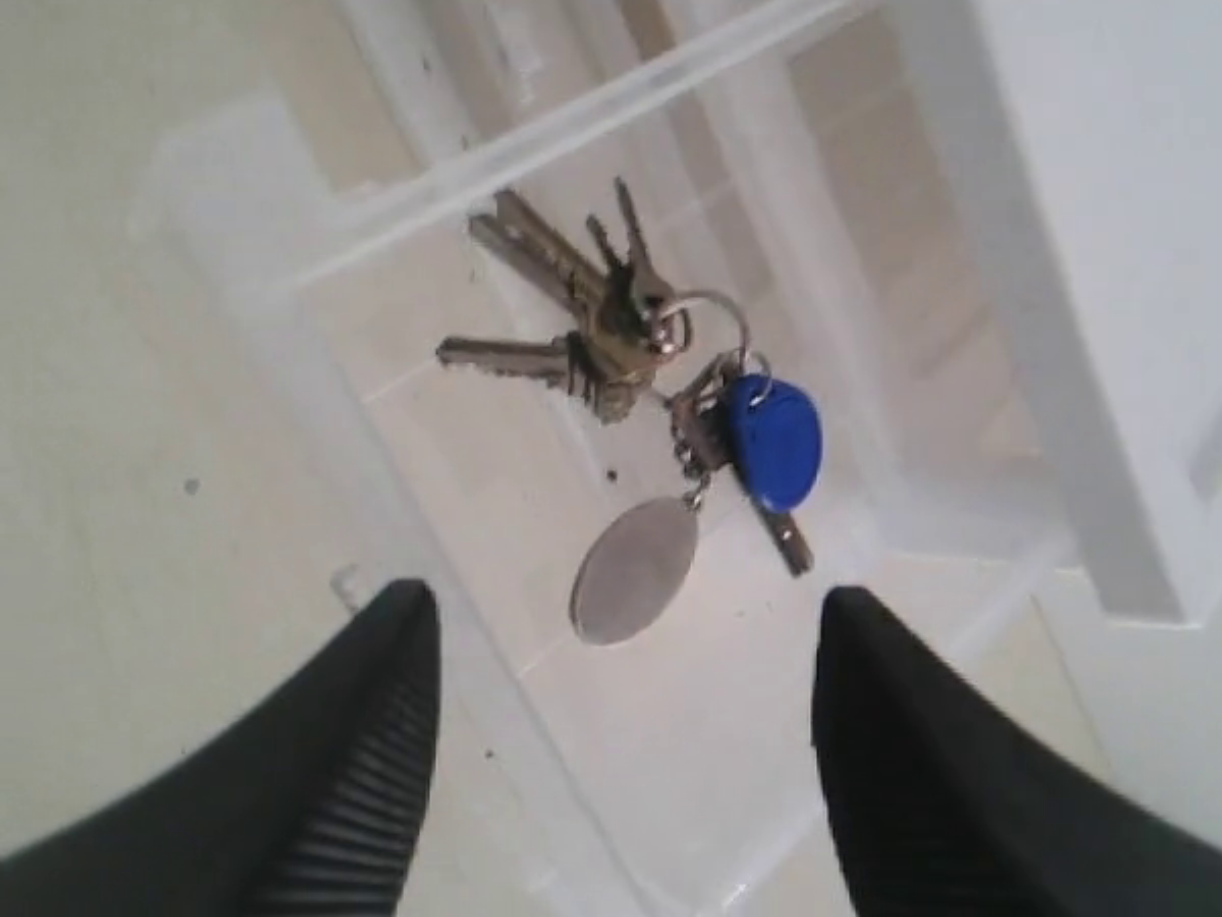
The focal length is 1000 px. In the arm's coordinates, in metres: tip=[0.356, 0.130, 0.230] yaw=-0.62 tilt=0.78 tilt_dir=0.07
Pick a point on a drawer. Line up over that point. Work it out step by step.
Drawer: at (675, 734)
Spot straight below the gripper: (160, 546)
Gap right in the image ≈ 0.200 m
Gap up in the image ≈ -0.080 m
Image right, in the arm's axes = (cos(yaw), sin(yaw)) = (cos(-0.62), sin(-0.62)) = (0.814, -0.581)
Image up, in the arm's axes = (-sin(yaw), cos(yaw)) = (0.581, 0.814)
Move = gap right × image right + gap up × image up = 0.200 × (0.814, -0.581) + (-0.080) × (0.581, 0.814) = (0.116, -0.181) m
Goal = tip + move = (0.356, 0.130) + (0.116, -0.181) = (0.472, -0.051) m
Length of the move = √(0.116² + (-0.181)²) = 0.215 m
Lined up before moving (within 0.02 m)? 0.215 ≥ 0.02, so no
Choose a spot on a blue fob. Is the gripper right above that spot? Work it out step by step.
Blue fob: at (774, 443)
Spot straight below the gripper: (160, 546)
Gap right in the image ≈ 0.099 m
Gap up in the image ≈ 0.031 m
Image right, in the arm's axes = (cos(yaw), sin(yaw)) = (cos(-0.62), sin(-0.62)) = (0.814, -0.581)
Image up, in the arm's axes = (-sin(yaw), cos(yaw)) = (0.581, 0.814)
Move = gap right × image right + gap up × image up = 0.099 × (0.814, -0.581) + 0.031 × (0.581, 0.814) = (0.099, -0.032) m
Goal = tip + move = (0.356, 0.130) + (0.099, -0.032) = (0.455, 0.098) m
Length of the move = √(0.099² + (-0.032)²) = 0.104 m
Lined up (within 0.02 m)? 0.104 ≥ 0.02, so no
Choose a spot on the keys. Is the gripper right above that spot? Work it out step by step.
Keys: at (591, 325)
Spot straight below the gripper: (160, 546)
Gap right in the image ≈ 0.049 m
Gap up in the image ≈ 0.056 m
Image right, in the arm's axes = (cos(yaw), sin(yaw)) = (cos(-0.62), sin(-0.62)) = (0.814, -0.581)
Image up, in the arm's axes = (-sin(yaw), cos(yaw)) = (0.581, 0.814)
Move = gap right × image right + gap up × image up = 0.049 × (0.814, -0.581) + 0.056 × (0.581, 0.814) = (0.072, 0.017) m
Goal = tip + move = (0.356, 0.130) + (0.072, 0.017) = (0.428, 0.147) m
Length of the move = √(0.072² + 0.017²) = 0.074 m
Lined up (within 0.02 m)? 0.074 ≥ 0.02, so no
